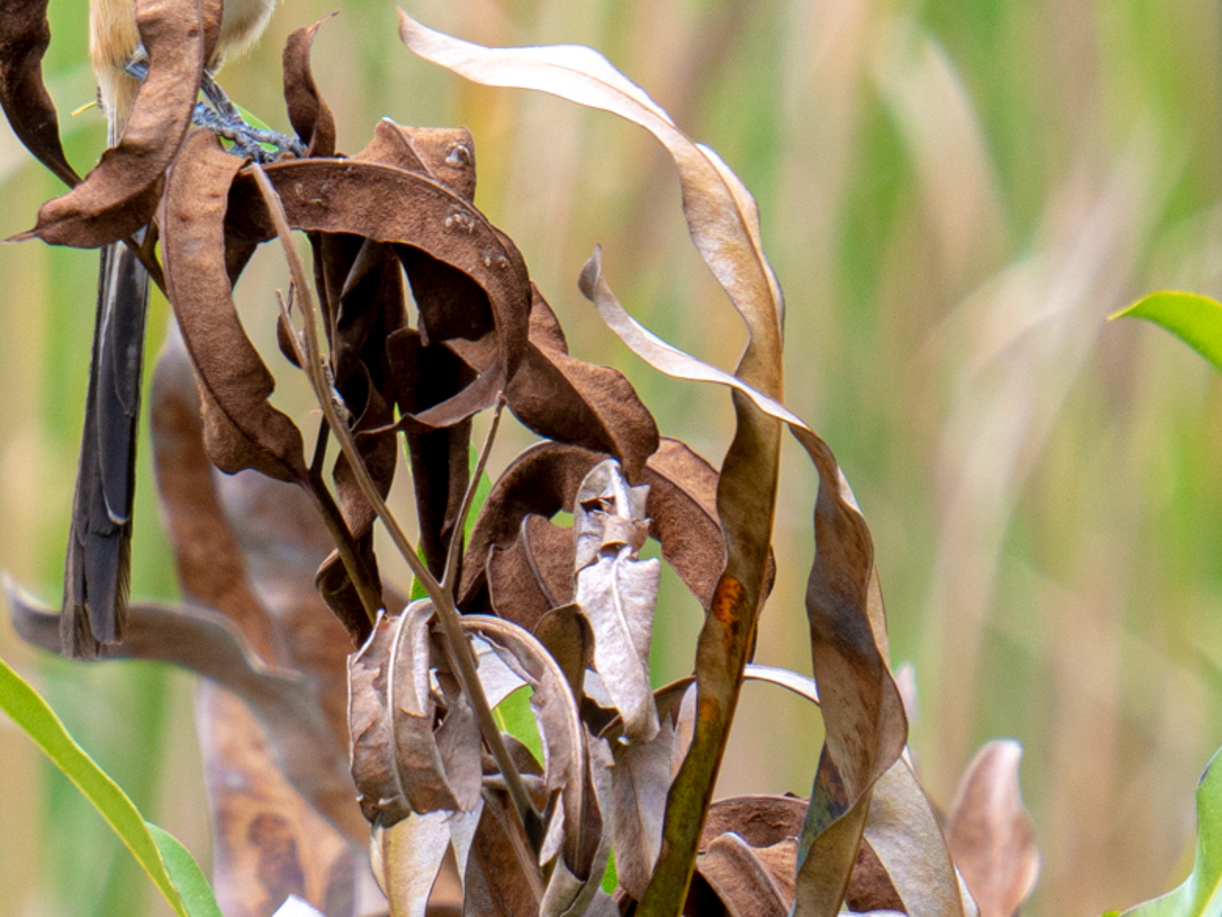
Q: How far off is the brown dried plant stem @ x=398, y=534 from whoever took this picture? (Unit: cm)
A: 65.8 cm
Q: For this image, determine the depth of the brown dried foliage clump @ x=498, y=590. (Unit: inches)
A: 29.3 in
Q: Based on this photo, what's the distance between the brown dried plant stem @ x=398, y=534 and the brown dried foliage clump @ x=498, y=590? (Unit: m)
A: 0.095 m
